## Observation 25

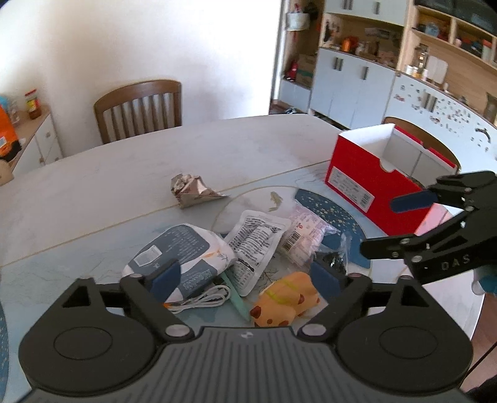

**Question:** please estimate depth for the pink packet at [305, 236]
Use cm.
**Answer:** 28.5

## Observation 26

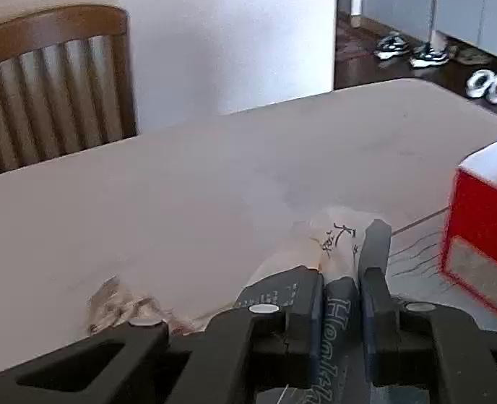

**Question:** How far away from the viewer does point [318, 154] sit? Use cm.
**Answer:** 59.8

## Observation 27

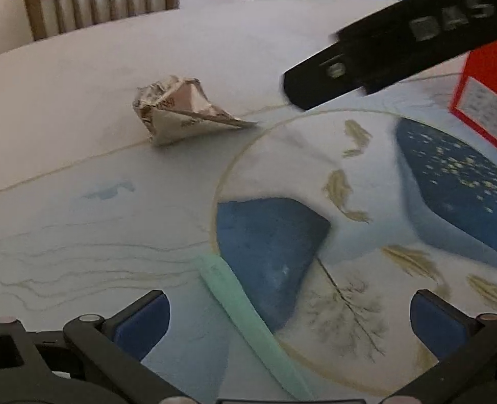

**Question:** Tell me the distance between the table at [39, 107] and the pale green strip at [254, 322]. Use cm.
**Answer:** 28.1

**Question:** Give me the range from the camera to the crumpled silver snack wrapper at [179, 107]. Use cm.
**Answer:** 23.7

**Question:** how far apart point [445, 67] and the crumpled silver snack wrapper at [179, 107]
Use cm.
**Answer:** 33.6

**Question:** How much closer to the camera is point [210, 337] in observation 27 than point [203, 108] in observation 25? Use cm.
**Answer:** 102.7

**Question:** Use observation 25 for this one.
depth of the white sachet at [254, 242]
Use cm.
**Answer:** 27.4

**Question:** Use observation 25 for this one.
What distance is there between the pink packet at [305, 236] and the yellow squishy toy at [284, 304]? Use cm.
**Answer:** 10.2

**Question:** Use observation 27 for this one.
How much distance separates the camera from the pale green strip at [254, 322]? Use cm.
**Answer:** 17.7

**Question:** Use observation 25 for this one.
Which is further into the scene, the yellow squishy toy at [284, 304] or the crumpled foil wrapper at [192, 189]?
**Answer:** crumpled foil wrapper

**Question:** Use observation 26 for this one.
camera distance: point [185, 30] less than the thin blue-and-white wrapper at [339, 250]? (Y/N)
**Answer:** N

